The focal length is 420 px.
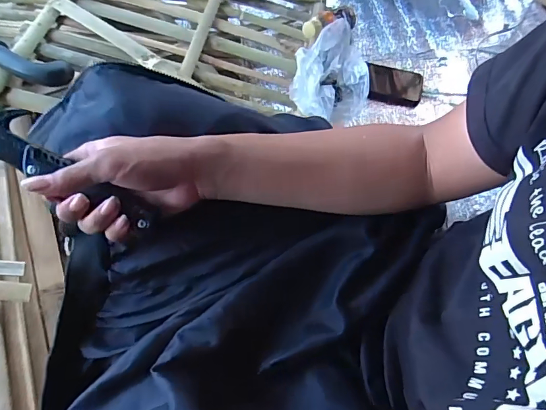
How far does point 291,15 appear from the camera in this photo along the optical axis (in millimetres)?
880

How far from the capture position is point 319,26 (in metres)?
0.785

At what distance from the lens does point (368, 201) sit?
0.413 m

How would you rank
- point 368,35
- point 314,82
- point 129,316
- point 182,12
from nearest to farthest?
1. point 129,316
2. point 314,82
3. point 182,12
4. point 368,35

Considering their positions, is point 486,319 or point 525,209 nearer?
point 525,209

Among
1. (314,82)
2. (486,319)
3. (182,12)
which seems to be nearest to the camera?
(486,319)

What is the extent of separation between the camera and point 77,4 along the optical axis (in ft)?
2.426

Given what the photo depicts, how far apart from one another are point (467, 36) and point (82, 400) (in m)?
0.972

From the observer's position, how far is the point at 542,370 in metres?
0.240

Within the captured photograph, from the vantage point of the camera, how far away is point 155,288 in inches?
16.71

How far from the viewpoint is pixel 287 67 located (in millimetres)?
811

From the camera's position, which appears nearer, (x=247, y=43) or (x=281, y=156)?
(x=281, y=156)

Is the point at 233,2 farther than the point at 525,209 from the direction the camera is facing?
Yes

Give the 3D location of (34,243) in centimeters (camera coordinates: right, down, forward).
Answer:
(-35.0, 5.8, 64.0)

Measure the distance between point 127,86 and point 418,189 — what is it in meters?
0.308

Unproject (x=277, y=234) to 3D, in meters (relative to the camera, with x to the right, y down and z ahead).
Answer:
(0.005, 0.030, 0.417)

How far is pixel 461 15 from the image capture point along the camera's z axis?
94.1cm

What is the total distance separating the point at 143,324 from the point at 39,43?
527 millimetres

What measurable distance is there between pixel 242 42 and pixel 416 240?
56.8cm

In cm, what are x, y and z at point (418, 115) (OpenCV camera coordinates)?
(27.7, -17.0, 77.8)

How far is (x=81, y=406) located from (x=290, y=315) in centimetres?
21.5

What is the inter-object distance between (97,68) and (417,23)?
75.4 centimetres

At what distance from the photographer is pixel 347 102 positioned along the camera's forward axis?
78.4 cm
